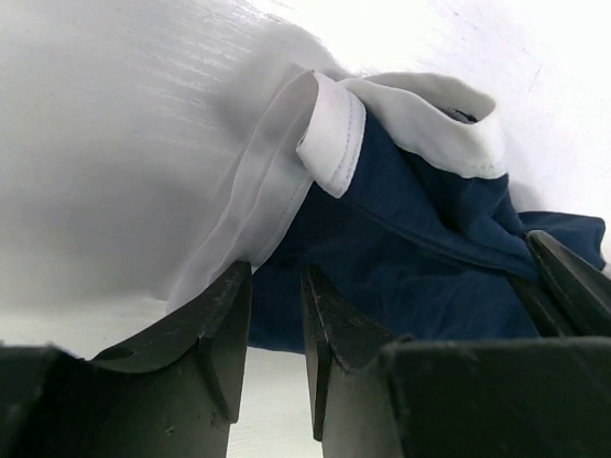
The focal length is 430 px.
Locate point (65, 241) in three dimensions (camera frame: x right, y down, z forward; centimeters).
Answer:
(-6.8, 0.4, 11.8)

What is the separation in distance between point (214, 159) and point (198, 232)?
0.026 m

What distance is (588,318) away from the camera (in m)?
0.108

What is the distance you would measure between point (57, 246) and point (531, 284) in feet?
0.434

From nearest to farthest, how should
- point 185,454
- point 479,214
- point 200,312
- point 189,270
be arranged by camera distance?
point 185,454, point 200,312, point 479,214, point 189,270

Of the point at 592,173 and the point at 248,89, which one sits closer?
the point at 248,89

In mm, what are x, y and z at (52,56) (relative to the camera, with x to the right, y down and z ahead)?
(-57, -39, 94)

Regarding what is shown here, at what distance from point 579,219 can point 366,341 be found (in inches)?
8.07

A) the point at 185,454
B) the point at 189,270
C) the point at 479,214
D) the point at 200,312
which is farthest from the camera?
the point at 189,270

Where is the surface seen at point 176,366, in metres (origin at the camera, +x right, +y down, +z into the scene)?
(-0.019, 0.020, 0.063)

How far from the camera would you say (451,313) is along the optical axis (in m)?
0.206

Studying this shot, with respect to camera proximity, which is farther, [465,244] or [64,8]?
[465,244]

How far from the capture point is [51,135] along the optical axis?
4.02 inches

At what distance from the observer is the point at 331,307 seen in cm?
10.0

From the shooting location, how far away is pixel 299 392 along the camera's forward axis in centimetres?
21.5

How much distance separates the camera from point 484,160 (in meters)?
0.107

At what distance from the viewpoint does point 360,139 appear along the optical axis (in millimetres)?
114

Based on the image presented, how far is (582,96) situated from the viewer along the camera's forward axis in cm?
18.8

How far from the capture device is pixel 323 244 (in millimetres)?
156

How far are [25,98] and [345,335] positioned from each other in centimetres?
8.9

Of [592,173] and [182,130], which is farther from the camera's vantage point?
[592,173]

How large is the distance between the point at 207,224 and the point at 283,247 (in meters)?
0.028

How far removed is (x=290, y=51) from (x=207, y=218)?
0.183 ft
